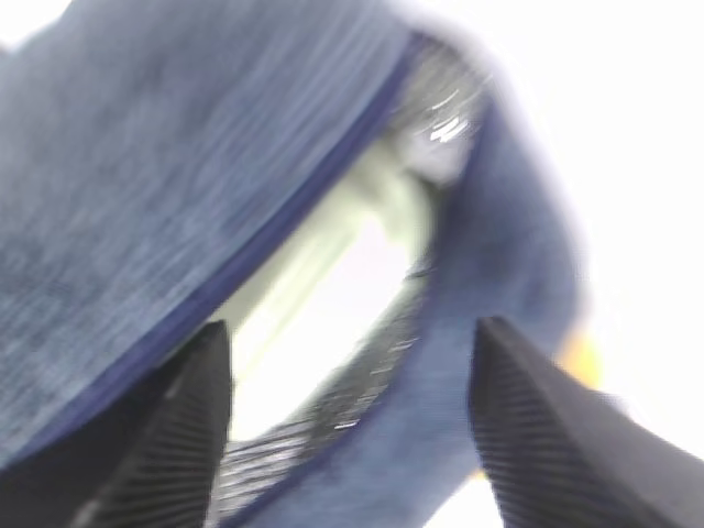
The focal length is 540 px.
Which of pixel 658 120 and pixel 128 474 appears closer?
pixel 128 474

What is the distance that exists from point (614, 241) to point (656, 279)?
20 millimetres

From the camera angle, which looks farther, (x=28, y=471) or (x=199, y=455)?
(x=199, y=455)

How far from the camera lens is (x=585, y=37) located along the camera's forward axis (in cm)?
19.8

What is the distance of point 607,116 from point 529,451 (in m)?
0.15

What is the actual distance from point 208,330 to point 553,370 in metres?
0.07

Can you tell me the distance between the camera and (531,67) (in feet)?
0.69

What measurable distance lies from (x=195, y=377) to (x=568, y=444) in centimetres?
6.1

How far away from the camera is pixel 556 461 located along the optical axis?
7.8 cm

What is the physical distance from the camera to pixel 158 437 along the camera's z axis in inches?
3.10

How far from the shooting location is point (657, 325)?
0.20 m

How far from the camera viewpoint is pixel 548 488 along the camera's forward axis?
0.08 metres

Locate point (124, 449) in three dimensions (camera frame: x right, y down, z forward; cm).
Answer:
(-3.0, 2.7, 7.2)

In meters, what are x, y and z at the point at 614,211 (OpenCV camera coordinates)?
(0.097, -0.012, 0.203)

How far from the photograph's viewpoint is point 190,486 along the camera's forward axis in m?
0.09

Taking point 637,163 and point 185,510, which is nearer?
point 185,510

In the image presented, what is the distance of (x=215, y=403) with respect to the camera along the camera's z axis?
0.11 m
